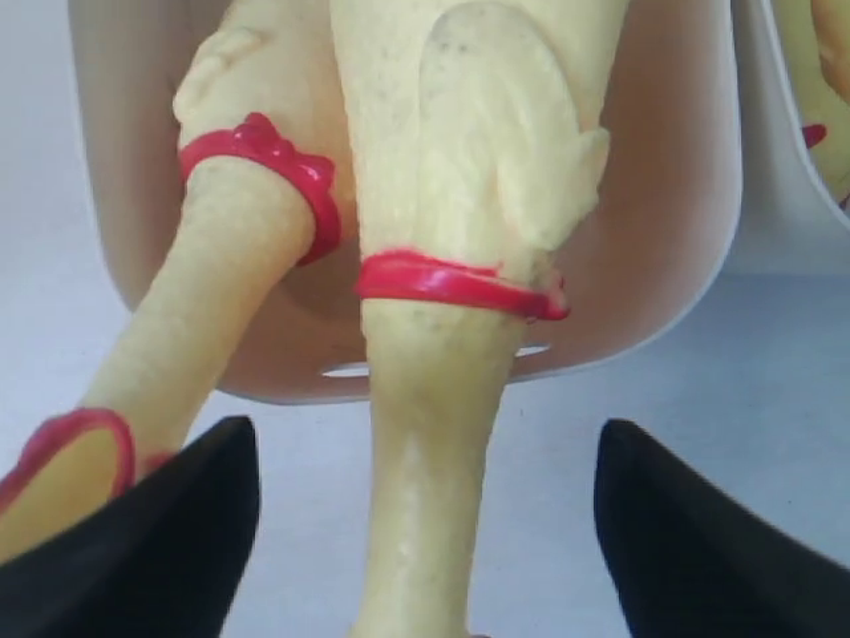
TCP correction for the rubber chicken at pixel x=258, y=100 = 2 inches left, 2 inches up
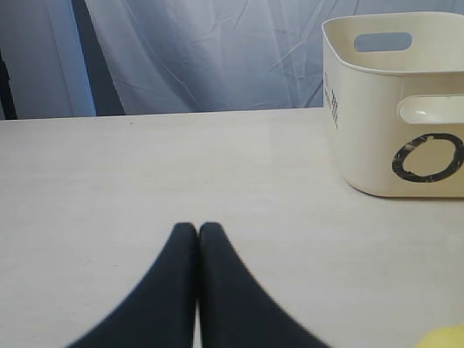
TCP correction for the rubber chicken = 5 inches right, 5 inches down
